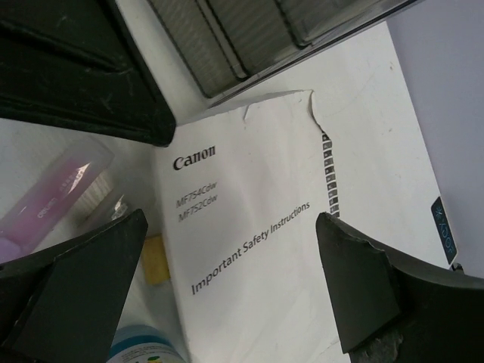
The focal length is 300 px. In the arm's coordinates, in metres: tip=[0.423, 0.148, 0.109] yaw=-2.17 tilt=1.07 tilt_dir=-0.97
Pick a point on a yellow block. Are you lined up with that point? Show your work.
Yellow block: at (154, 256)
Spot straight below the gripper: (169, 214)
Offset right in the picture ≈ -0.013 m
Offset up in the picture ≈ -0.029 m
Picture right, in the arm's axes = (cos(yaw), sin(yaw)) = (cos(-2.17), sin(-2.17)) = (-0.564, -0.826)
Picture up, in the arm's axes = (-sin(yaw), cos(yaw)) = (0.826, -0.564)
Move = offset right × picture right + offset up × picture up = -0.013 × (-0.564, -0.826) + (-0.029) × (0.826, -0.564) = (-0.017, 0.027) m
Goal = tip + move = (0.423, 0.148) + (-0.017, 0.027) = (0.406, 0.175) m
Length of the move = √((-0.017)² + 0.027²) = 0.032 m
Lined up (within 0.02 m)? 0.032 ≥ 0.02, so no
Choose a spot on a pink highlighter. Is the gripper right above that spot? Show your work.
Pink highlighter: at (53, 197)
Spot straight below the gripper: (169, 214)
Offset right in the picture ≈ -0.075 m
Offset up in the picture ≈ 0.011 m
Picture right, in the arm's axes = (cos(yaw), sin(yaw)) = (cos(-2.17), sin(-2.17)) = (-0.564, -0.826)
Picture up, in the arm's axes = (-sin(yaw), cos(yaw)) = (0.826, -0.564)
Move = offset right × picture right + offset up × picture up = -0.075 × (-0.564, -0.826) + 0.011 × (0.826, -0.564) = (0.051, 0.056) m
Goal = tip + move = (0.423, 0.148) + (0.051, 0.056) = (0.474, 0.204) m
Length of the move = √(0.051² + 0.056²) = 0.076 m
Lined up (within 0.02 m)? 0.076 ≥ 0.02, so no
